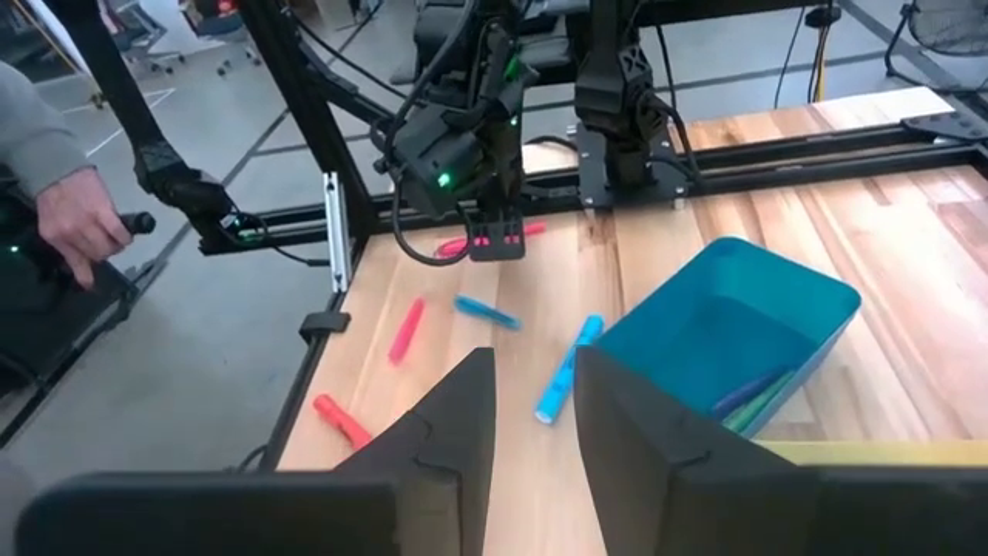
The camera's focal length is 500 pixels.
Operator: If the blue bin located at (746, 317) had to be moved to sit on the centre marker, should it go left or right?
Robot: Left
Operator: Would turning the camera left reduce the error in centring the blue bin located at (746, 317)?
Robot: No
